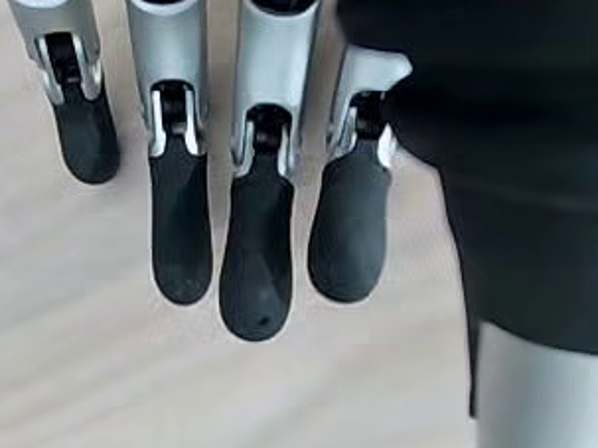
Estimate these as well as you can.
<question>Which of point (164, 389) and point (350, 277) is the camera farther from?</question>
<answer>point (164, 389)</answer>
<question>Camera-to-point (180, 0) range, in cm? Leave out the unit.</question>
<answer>13.4</answer>
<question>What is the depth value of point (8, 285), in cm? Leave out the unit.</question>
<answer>20.5</answer>
